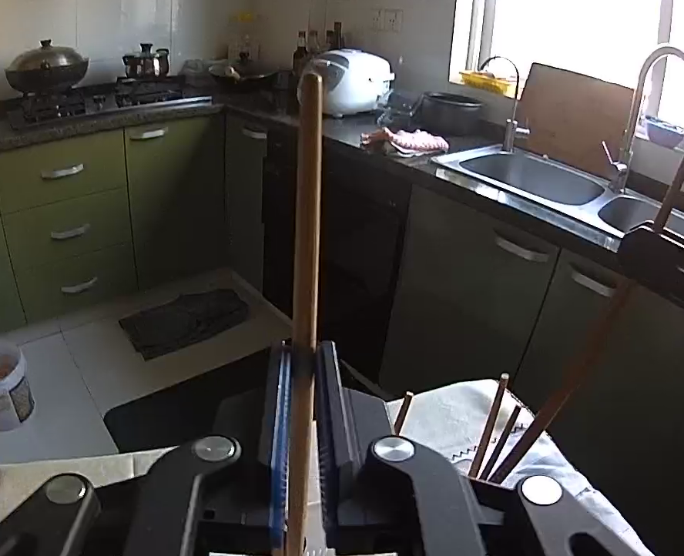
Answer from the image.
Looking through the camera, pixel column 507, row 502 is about 7.1 cm away.
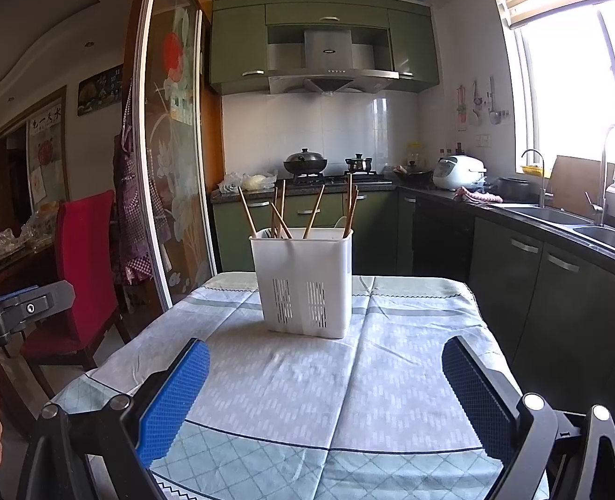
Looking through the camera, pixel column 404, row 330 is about 41.8 cm away.
